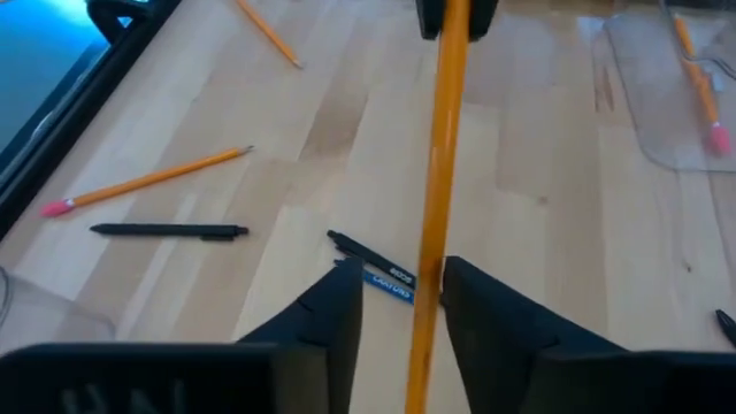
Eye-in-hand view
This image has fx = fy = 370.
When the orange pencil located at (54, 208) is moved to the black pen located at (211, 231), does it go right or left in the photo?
right

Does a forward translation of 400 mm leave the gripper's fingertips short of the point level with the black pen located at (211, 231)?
No

